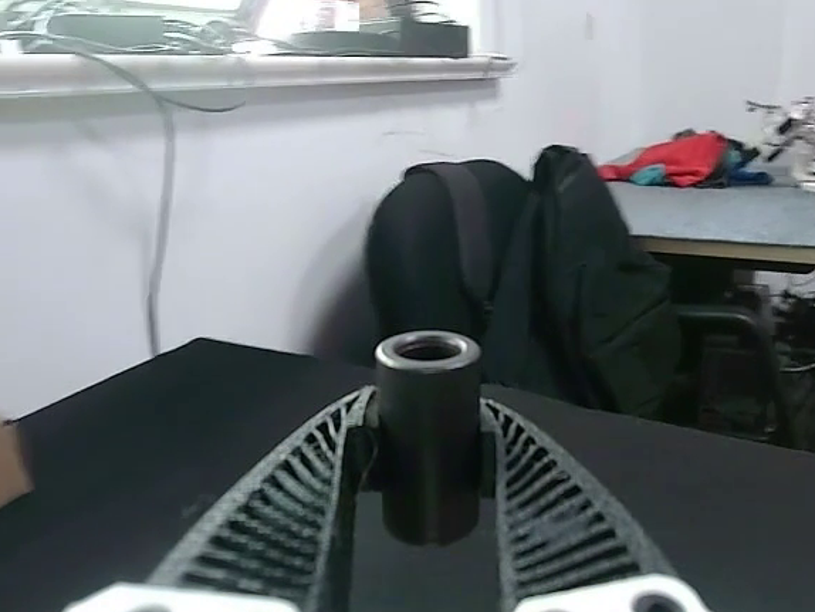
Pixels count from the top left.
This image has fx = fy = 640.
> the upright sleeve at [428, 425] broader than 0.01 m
Yes
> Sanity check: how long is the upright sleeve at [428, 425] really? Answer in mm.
Looks like 41 mm.
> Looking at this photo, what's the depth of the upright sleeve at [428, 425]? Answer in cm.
About 11.9 cm.
